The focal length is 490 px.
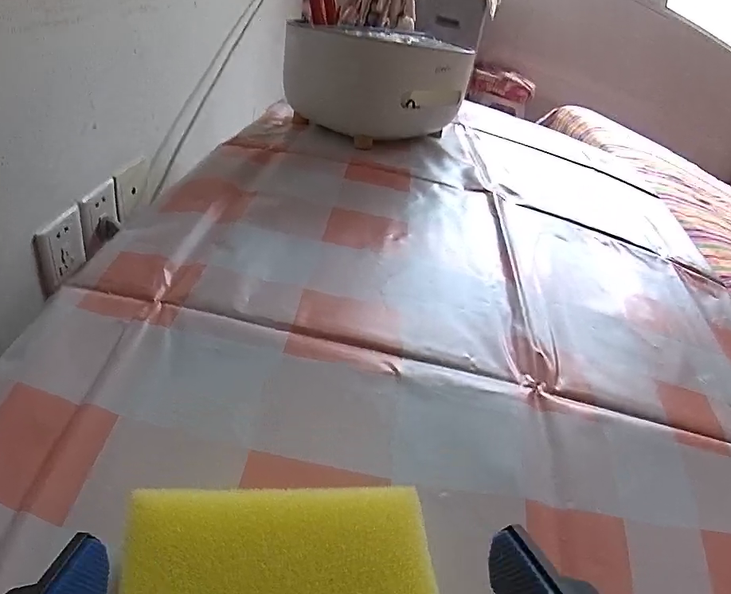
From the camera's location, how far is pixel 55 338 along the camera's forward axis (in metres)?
0.203

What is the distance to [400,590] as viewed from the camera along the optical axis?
0.114 metres

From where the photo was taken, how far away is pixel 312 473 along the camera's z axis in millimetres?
175

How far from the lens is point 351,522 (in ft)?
0.419

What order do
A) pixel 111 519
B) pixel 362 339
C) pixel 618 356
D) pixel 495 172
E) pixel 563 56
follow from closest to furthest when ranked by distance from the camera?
1. pixel 111 519
2. pixel 362 339
3. pixel 618 356
4. pixel 495 172
5. pixel 563 56

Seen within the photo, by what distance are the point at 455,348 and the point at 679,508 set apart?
0.486 ft

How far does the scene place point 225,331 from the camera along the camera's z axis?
0.229 metres

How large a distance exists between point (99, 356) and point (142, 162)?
0.569m

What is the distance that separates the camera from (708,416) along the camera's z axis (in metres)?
0.260

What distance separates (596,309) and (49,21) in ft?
1.899

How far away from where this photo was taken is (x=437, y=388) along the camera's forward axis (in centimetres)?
22.7

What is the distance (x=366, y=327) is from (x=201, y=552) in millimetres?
156

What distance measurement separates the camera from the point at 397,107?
463 mm

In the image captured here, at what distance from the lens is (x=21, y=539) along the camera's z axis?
12.3cm

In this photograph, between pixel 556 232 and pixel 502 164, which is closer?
pixel 556 232

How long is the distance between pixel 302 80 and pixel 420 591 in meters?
0.465

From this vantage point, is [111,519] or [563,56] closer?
[111,519]

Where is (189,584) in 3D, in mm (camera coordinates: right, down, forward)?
(-44, 73, 104)

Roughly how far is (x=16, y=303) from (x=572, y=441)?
21.47 inches

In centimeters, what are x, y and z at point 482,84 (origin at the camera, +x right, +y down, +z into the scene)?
(54.0, -96.8, 201.1)

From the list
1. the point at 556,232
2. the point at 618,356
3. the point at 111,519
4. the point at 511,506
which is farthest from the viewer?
the point at 556,232

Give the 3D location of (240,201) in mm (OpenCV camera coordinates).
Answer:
(-88, -72, 343)
